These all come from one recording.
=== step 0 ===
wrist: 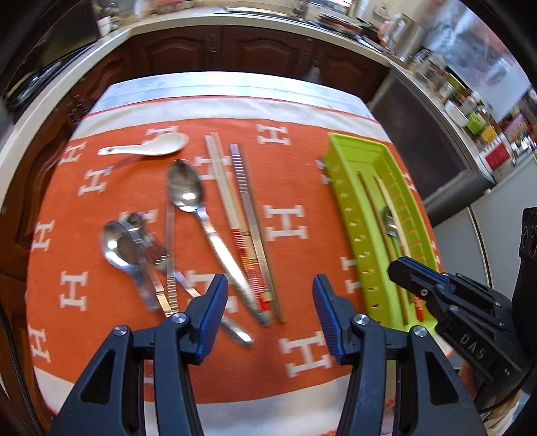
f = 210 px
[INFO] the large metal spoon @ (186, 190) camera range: 21.4 centimetres
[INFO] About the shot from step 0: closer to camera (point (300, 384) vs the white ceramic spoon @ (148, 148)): point (300, 384)
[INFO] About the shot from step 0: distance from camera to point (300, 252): 22.9 centimetres
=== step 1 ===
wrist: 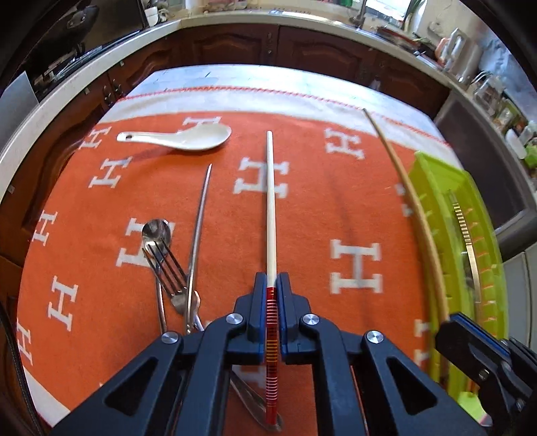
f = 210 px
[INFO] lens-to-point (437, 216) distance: 14.2 centimetres
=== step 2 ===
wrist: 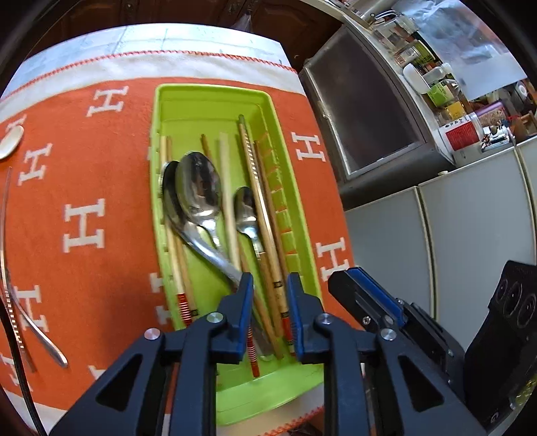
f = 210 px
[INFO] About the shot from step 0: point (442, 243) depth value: 53.2 centimetres
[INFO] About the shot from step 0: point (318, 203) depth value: 26.1 centimetres
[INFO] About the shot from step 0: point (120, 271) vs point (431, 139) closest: point (120, 271)
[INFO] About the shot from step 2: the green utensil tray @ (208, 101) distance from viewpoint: 17.6 centimetres
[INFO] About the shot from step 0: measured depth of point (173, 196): 21.1 centimetres
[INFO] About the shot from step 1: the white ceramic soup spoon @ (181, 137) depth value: 19.3 centimetres
